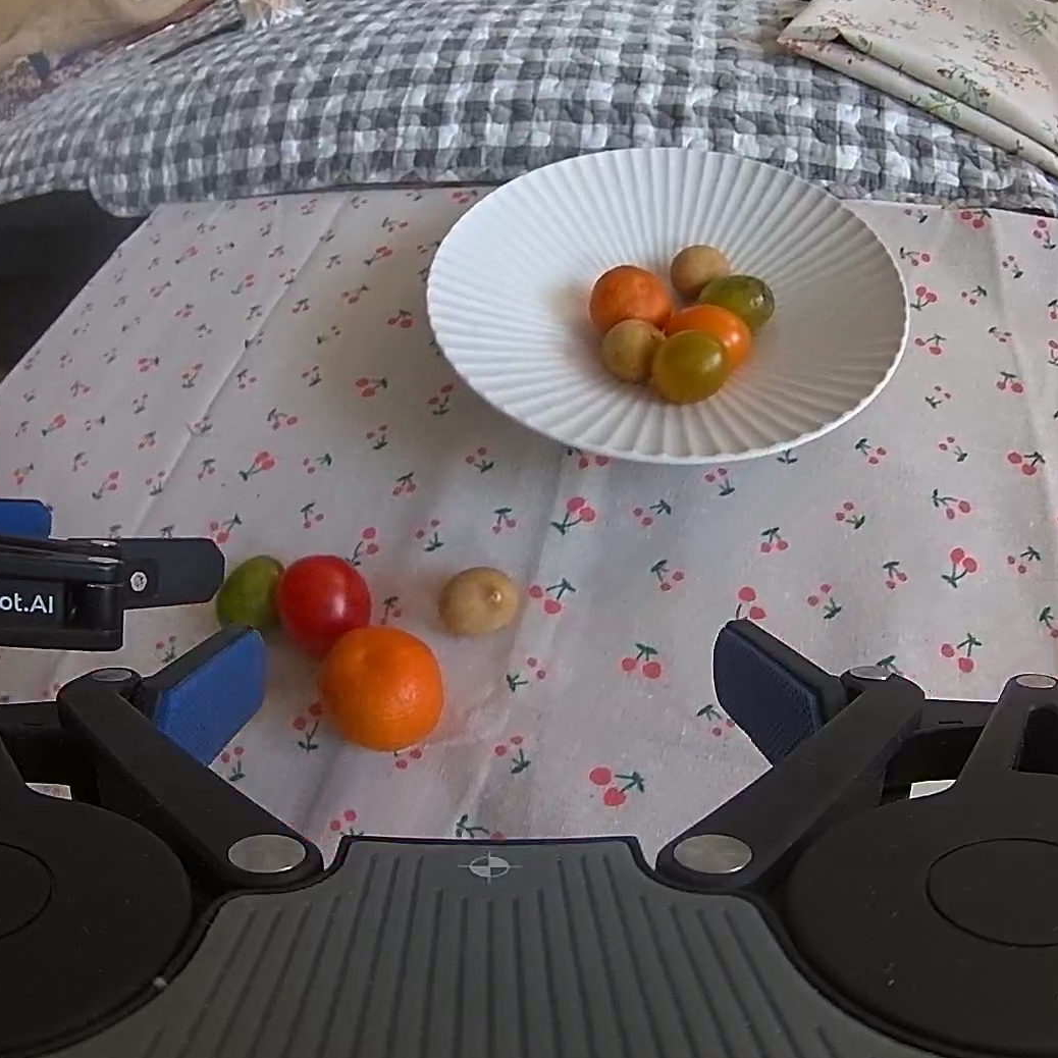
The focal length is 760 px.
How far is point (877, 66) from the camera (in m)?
0.389
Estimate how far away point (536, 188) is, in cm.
38.7
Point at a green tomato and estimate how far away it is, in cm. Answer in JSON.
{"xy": [742, 294], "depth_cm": 32.2}
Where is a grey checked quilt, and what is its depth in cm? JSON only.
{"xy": [498, 54], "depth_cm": 47.4}
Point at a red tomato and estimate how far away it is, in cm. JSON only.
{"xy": [323, 597], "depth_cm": 26.8}
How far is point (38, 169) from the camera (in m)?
0.619
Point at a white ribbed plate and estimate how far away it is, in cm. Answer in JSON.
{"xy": [521, 261], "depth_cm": 37.0}
